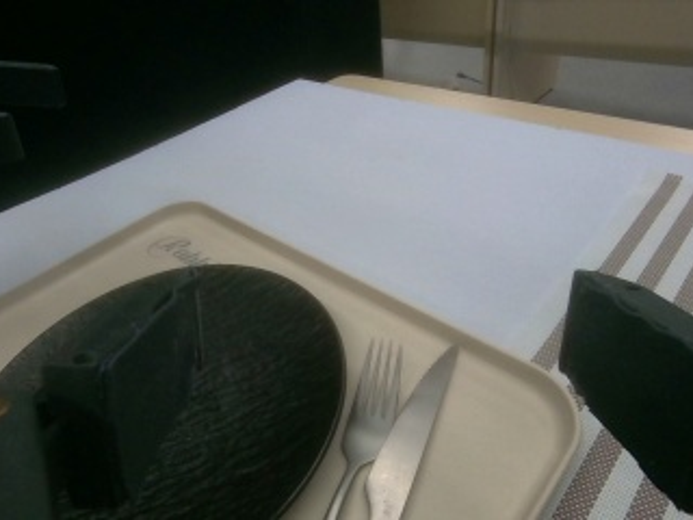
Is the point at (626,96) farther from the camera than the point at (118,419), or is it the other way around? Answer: point at (626,96)
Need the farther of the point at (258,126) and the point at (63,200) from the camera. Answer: point at (258,126)
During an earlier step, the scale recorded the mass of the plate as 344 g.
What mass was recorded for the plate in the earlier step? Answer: 344 g
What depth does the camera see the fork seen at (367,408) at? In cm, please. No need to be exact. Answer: 25
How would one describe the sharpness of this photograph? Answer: Slightly soft and grainy
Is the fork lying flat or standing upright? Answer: The fork is lying flat.
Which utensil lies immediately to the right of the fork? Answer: A knife
